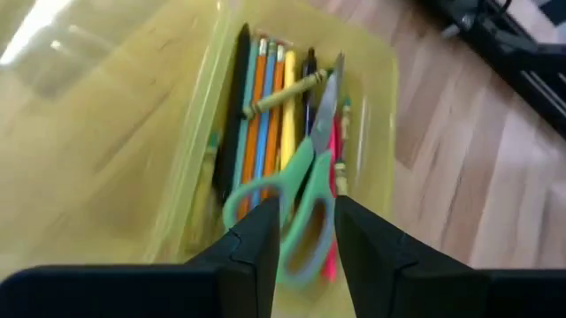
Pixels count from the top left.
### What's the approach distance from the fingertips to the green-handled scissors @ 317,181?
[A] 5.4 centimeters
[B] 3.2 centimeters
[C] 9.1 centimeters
C

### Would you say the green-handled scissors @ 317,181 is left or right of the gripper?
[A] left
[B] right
B

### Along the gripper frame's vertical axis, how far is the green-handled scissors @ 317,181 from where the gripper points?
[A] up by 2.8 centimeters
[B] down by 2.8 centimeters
B

